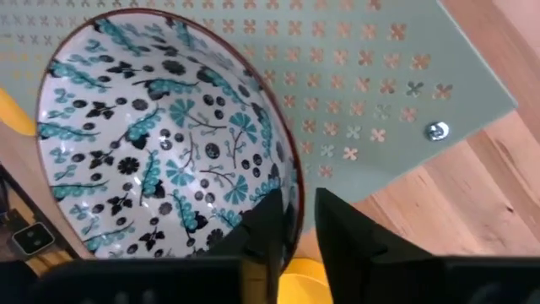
1. How far laterally do the gripper fingers have to travel to be aligned with the yellow bowl at pixel (305, 288)?
[1] right 1 in [2] left 1 in
1
2. Tell me how far the end effector's fingertips are from the white blue-green-patterned ceramic mini bowl at pixel (167, 150).
[1] 2 in [2] 4 in
2
